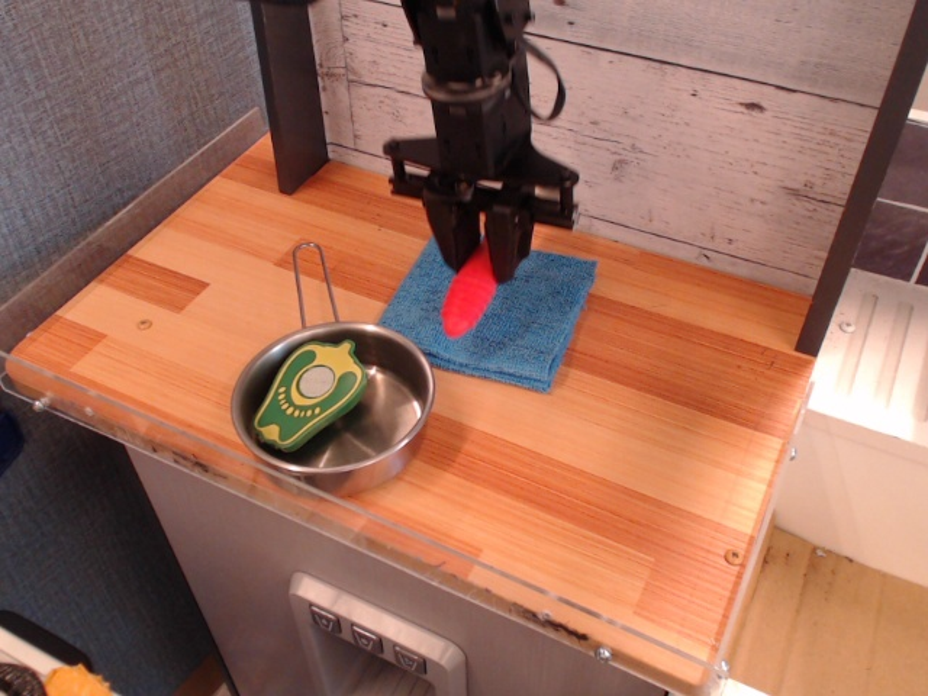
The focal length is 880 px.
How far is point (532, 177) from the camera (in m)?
0.41
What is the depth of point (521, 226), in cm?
42.9
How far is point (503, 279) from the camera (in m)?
0.45
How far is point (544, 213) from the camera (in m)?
0.42
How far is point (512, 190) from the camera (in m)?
0.42
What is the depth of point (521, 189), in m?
0.42
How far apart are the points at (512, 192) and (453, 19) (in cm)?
8.8
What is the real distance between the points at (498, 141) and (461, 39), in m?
0.05
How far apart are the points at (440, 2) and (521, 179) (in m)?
0.09
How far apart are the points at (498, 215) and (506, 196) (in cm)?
1.0
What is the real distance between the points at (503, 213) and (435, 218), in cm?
4.1
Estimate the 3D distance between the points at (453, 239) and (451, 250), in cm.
0.6
